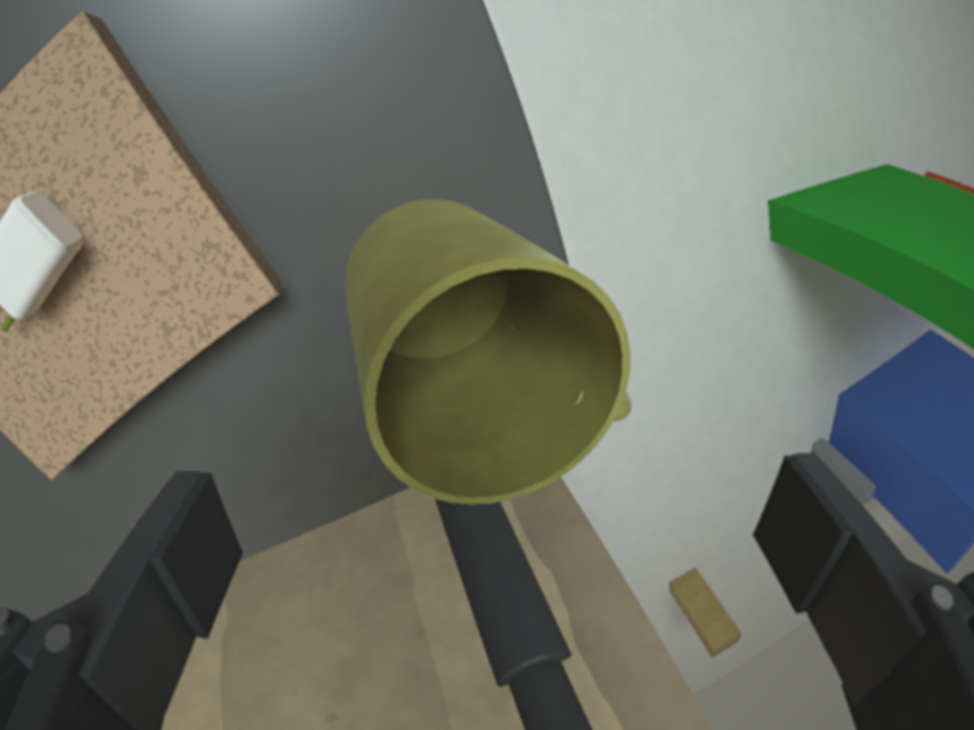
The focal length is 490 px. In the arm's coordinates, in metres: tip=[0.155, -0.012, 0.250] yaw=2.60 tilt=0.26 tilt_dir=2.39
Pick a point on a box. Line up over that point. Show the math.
Box: at (123, 273)
Spot straight below the gripper: (388, 265)
Offset right in the picture ~ -0.118 m
Offset up in the picture ~ 0.025 m
Picture right, in the arm's axes = (cos(yaw), sin(yaw)) = (cos(2.60), sin(2.60)) = (-0.857, 0.516)
Picture up, in the arm's axes = (-sin(yaw), cos(yaw)) = (-0.516, -0.857)
Move = offset right * picture right + offset up * picture up = -0.118 * (-0.857, 0.516) + 0.025 * (-0.516, -0.857) = (0.088, -0.082) m
Target = tip + move = (0.155, -0.012) + (0.088, -0.082) = (0.243, -0.094) m
Distance to move = sqrt(0.088**2 + (-0.082)**2) = 0.120 m
Already lined up (within 0.02 m)? 0.120 >= 0.02, so no
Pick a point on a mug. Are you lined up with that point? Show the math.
Mug: at (479, 355)
Spot straight below the gripper: (388, 265)
Offset right in the picture ~ 0.040 m
Offset up in the picture ~ -0.048 m
Picture right, in the arm's axes = (cos(yaw), sin(yaw)) = (cos(2.60), sin(2.60)) = (-0.857, 0.516)
Picture up, in the arm's axes = (-sin(yaw), cos(yaw)) = (-0.516, -0.857)
Move = offset right * picture right + offset up * picture up = 0.040 * (-0.857, 0.516) + (-0.048) * (-0.516, -0.857) = (-0.010, 0.062) m
Target = tip + move = (0.155, -0.012) + (-0.010, 0.062) = (0.145, 0.050) m
Distance to move = sqrt((-0.010)**2 + 0.062**2) = 0.063 m
Lined up (within 0.02 m)? 0.063 >= 0.02, so no
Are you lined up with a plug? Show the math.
Plug: at (25, 256)
Spot straight below the gripper: (388, 265)
Offset right in the picture ~ -0.150 m
Offset up in the picture ~ 0.049 m
Picture right, in the arm's axes = (cos(yaw), sin(yaw)) = (cos(2.60), sin(2.60)) = (-0.857, 0.516)
Picture up, in the arm's axes = (-sin(yaw), cos(yaw)) = (-0.516, -0.857)
Move = offset right * picture right + offset up * picture up = -0.150 * (-0.857, 0.516) + 0.049 * (-0.516, -0.857) = (0.103, -0.119) m
Target = tip + move = (0.155, -0.012) + (0.103, -0.119) = (0.258, -0.131) m
Distance to move = sqrt(0.103**2 + (-0.119)**2) = 0.157 m
Lined up (within 0.02 m)? 0.157 >= 0.02, so no
